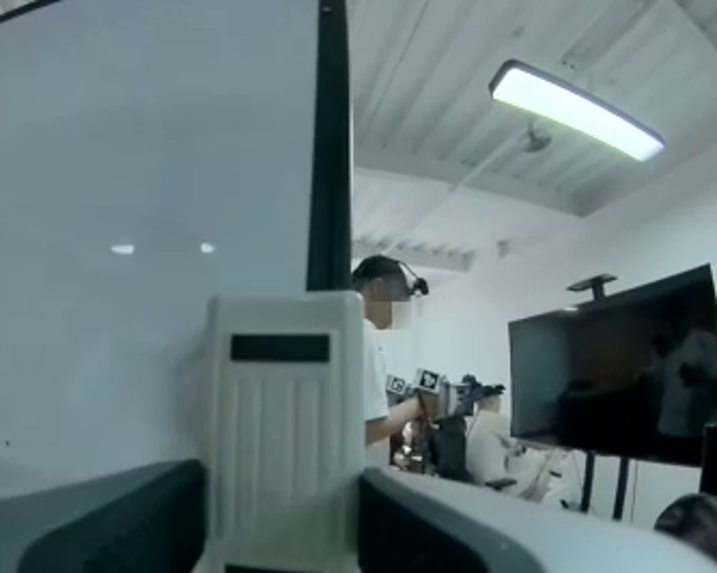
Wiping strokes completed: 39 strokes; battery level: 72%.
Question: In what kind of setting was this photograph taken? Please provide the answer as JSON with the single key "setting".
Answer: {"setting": "indoor room"}

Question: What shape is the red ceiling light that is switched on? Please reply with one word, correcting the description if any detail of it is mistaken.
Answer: White

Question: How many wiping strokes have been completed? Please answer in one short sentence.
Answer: A total of 39 strokes have been completed.

Question: please estimate depth for the spot at pixel column 388, row 481
(in millimeters) Tell me briefly.
Answer: 92mm.

Question: Which is farther out, the spot at pixel column 123, row 85 or the large pale-grey whiteboard at column 72, row 248? Tell me briefly.
Answer: The spot at pixel column 123, row 85, it's more distant.

Question: the depth at the spot at pixel column 412, row 1, in millimeters? Tell me briefly.
Answer: 1285mm, roughly.

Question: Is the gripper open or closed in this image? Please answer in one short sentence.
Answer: The gripper is closed around a white ribbed object.

Question: Which is closer to the camera if you compare the white ribbed rectangular plastic eraser at column 283, row 442 and the spot at pixel column 169, row 5? Answer in a sentence.
Answer: The white ribbed rectangular plastic eraser at column 283, row 442 sits closer.

